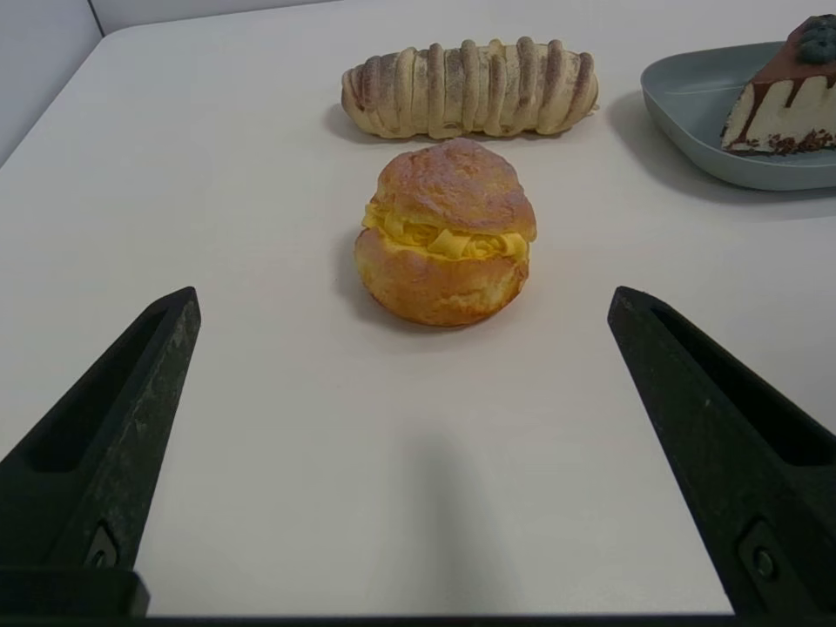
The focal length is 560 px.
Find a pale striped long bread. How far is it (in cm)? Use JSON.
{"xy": [499, 90], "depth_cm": 31.3}
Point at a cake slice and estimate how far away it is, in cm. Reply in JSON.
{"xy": [828, 98], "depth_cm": 27.0}
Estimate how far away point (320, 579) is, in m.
0.169
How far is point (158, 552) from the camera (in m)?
0.181
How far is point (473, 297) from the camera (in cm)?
21.8
